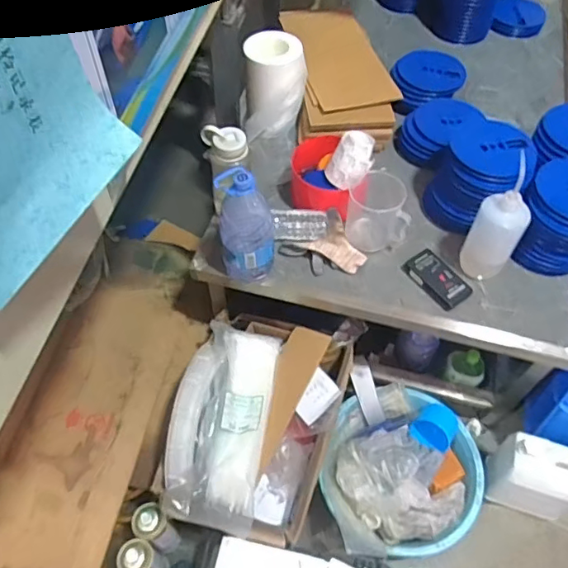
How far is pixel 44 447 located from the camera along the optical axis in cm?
109.4

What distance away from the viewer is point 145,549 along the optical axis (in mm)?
979

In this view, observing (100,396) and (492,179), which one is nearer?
(492,179)

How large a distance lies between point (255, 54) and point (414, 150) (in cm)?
41.9

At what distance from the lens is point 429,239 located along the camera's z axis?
45.47 inches

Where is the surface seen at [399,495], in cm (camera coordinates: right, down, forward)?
(23.4, 42.7, 107.7)

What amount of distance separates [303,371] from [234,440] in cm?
21.7

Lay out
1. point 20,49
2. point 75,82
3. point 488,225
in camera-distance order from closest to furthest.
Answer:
1. point 20,49
2. point 75,82
3. point 488,225

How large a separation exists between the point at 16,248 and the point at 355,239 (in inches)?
30.72

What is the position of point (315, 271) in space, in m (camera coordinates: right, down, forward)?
(0.064, -0.026, 1.081)

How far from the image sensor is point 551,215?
103.7 centimetres

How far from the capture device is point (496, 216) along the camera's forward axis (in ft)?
3.12

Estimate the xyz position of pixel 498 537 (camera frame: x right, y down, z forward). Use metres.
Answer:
(0.476, 0.564, 1.185)

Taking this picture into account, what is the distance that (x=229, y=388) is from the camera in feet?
3.49

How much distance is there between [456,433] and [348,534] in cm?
34.6

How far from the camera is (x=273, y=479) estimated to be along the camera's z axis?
1.08 m

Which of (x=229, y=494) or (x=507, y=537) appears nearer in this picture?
(x=229, y=494)

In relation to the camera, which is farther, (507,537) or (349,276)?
(507,537)

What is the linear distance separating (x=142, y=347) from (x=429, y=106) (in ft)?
2.94

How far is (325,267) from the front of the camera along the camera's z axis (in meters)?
1.07

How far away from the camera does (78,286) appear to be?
97.6 cm

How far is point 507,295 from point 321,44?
2.485 feet

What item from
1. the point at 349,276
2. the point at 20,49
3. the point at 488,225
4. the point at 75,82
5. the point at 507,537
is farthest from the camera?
the point at 507,537
